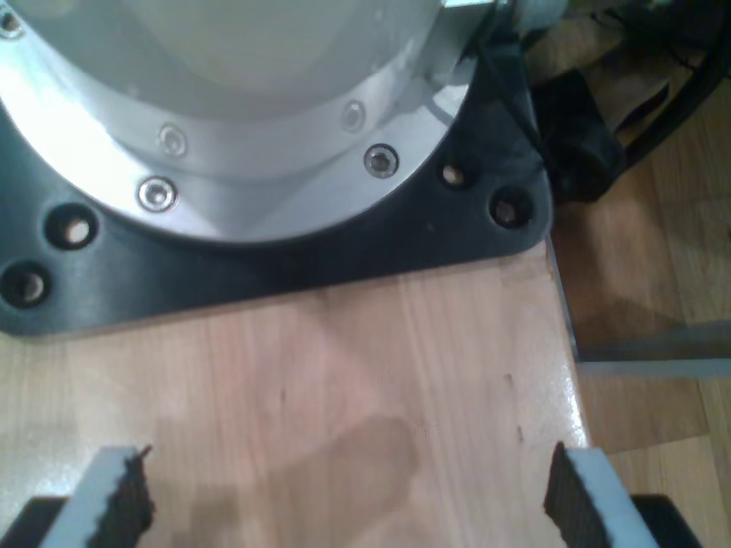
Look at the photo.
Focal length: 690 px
Which sits further from the lens, the spot at pixel (266, 101) or the spot at pixel (163, 421)?
Answer:
The spot at pixel (163, 421) is deeper.
The spot at pixel (322, 133) nearer to the lens than the spot at pixel (414, 432)? Answer yes or no.
Answer:
Yes.
distance from camera to the spot at pixel (431, 441) (m)?
Answer:
It's roughly 0.180 metres from the lens.
Find the distance between the spot at pixel (506, 425) and the camera. I need it in m.
Answer:
Roughly 0.183 metres from the viewpoint.
From the camera, how far is the spot at pixel (22, 143) (m)?
Answer:
Roughly 0.160 metres.
